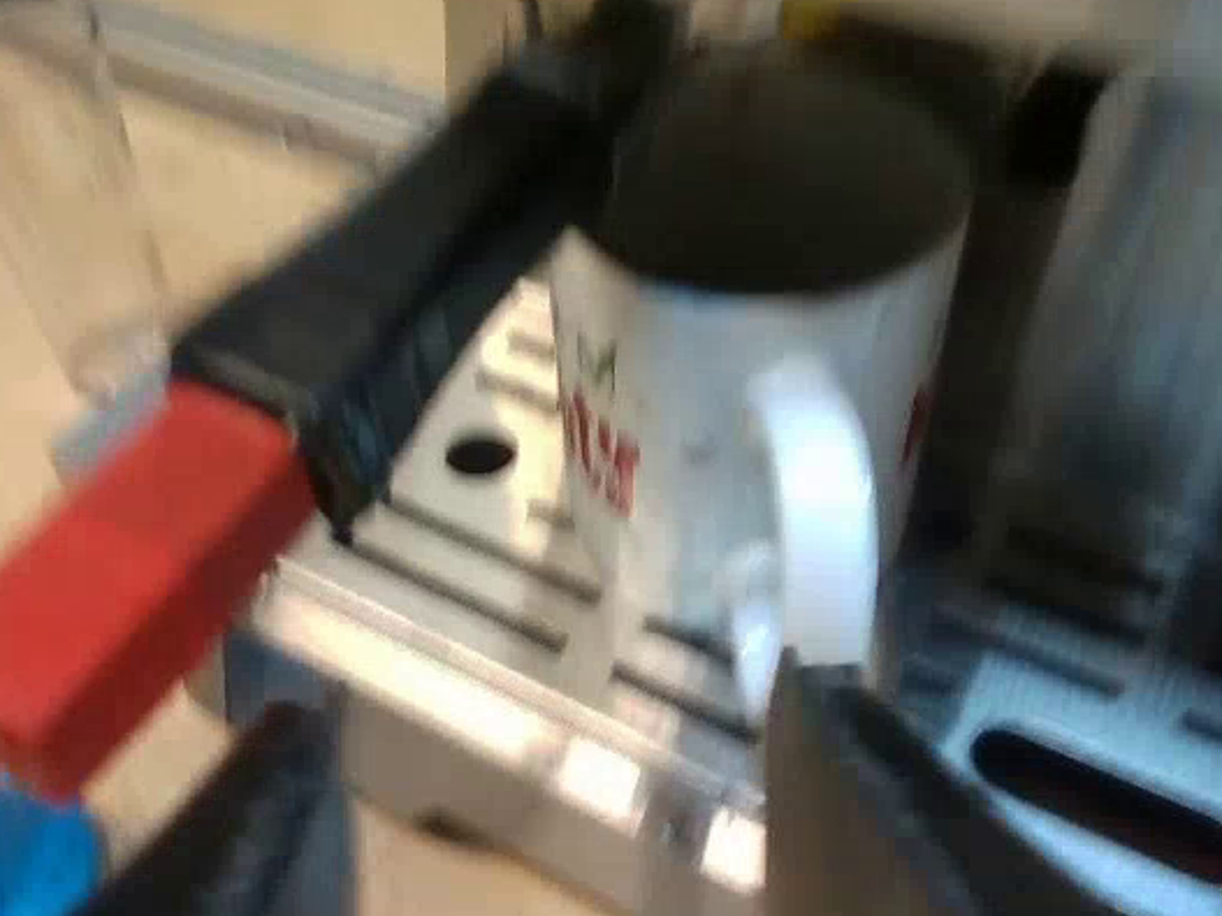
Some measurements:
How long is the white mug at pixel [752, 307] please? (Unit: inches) 4.8
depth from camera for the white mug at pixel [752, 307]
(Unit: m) 0.252
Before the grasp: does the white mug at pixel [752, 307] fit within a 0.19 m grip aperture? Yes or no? yes
